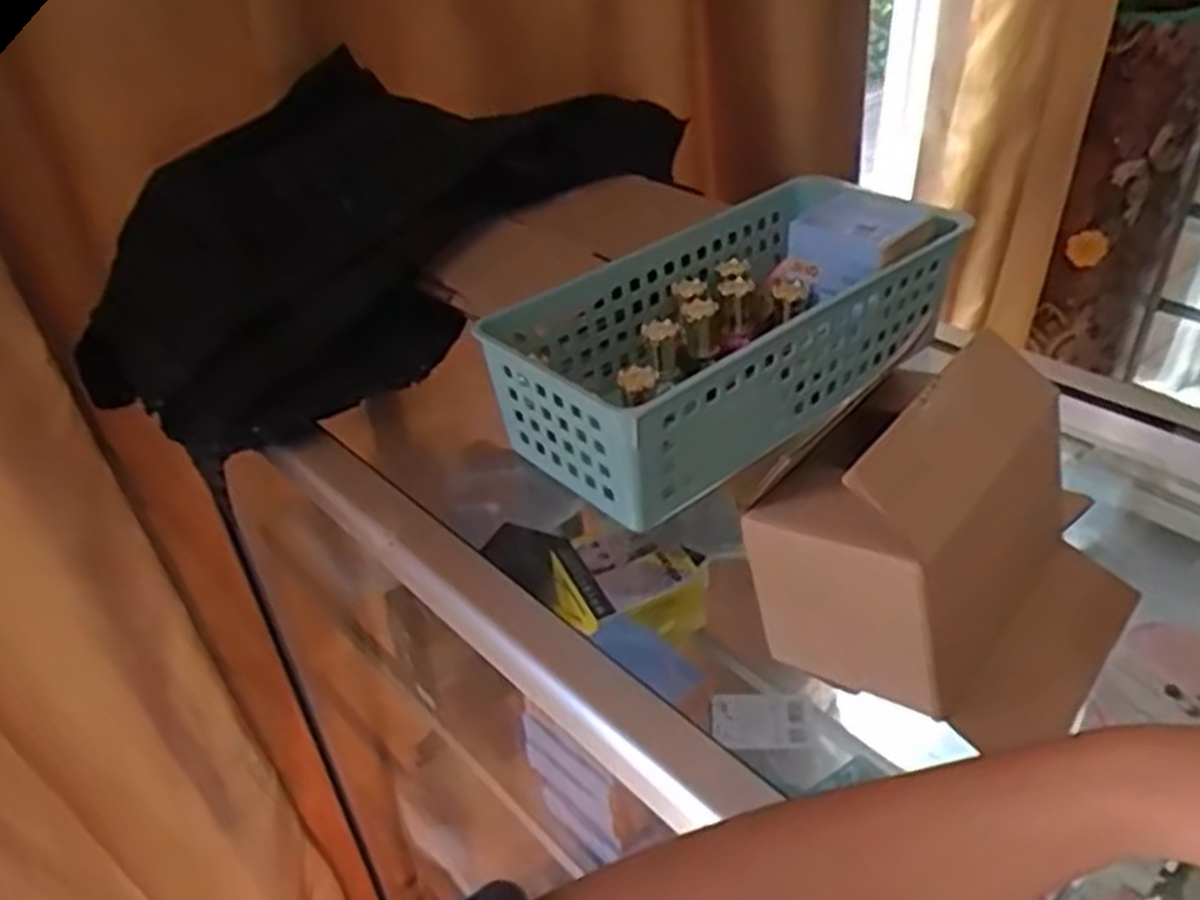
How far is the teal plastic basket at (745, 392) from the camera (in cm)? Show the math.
Edges: (507, 440), (968, 231)
True span ≈ 30.0 cm
Span in pixels = √((968 − 507)² + (440 − 231)²) = 506 px
Focal length ≈ 930 px
Distance from the camera = focal length × true span ÷ span in pixels = 930 × 30.0 ÷ 506 = 55.1 cm
